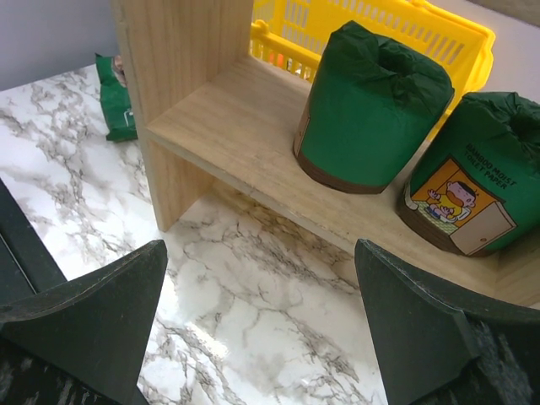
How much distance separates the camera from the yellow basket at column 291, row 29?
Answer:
The depth is 744 millimetres.
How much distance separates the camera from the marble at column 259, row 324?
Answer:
The depth is 455 millimetres.
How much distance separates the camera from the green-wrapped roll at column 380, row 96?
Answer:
The depth is 242 millimetres.
